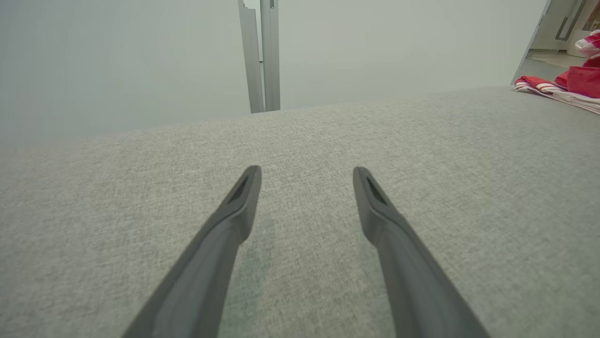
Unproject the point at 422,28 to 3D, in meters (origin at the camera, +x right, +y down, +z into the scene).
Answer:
(0.327, -0.360, 0.611)

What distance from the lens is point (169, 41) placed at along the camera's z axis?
43.6 centimetres

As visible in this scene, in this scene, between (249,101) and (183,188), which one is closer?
(183,188)

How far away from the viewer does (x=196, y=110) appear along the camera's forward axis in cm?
52.2

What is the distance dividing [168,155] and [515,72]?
1.176 metres

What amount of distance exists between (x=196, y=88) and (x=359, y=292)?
52.4 cm

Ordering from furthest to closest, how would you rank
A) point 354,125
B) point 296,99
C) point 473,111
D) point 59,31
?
point 296,99 > point 59,31 > point 473,111 > point 354,125

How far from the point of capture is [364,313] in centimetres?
8.4

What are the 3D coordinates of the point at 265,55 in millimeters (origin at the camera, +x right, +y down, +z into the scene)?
(-82, -239, 514)

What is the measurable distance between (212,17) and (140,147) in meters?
0.376

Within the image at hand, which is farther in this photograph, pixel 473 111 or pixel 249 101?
pixel 249 101

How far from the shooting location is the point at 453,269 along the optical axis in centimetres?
9.8

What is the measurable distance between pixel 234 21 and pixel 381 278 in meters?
0.520

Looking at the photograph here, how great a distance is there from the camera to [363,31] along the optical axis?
1.840 ft

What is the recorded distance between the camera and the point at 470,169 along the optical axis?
15.9 centimetres

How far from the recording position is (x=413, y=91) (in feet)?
2.352

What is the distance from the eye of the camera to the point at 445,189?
5.58 inches

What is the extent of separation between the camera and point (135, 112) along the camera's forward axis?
1.563 feet

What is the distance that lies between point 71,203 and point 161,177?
0.049 meters

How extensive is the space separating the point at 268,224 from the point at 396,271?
69 mm

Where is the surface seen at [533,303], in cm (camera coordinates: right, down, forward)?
(9.3, 5.8, 8.6)

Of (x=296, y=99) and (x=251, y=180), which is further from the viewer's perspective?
(x=296, y=99)

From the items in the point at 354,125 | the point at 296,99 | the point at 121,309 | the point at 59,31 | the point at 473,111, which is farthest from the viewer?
the point at 296,99
